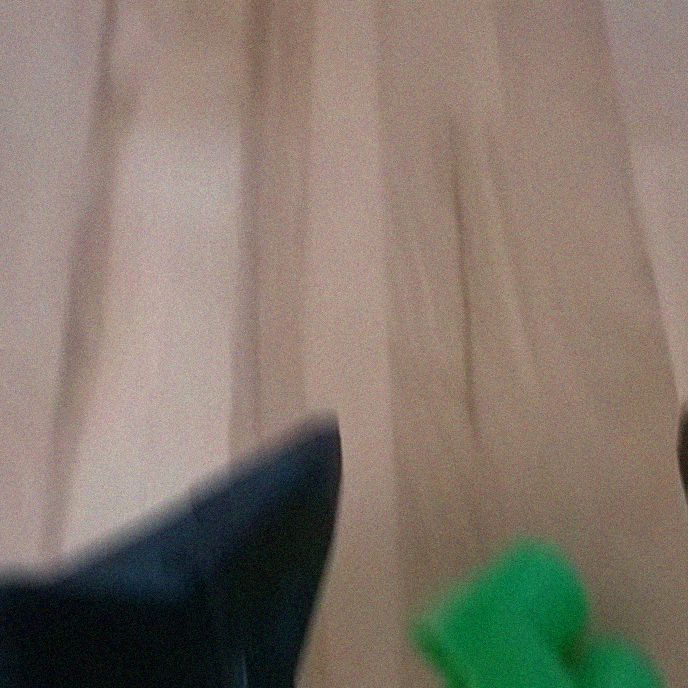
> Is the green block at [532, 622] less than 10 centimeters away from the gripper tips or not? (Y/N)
Y
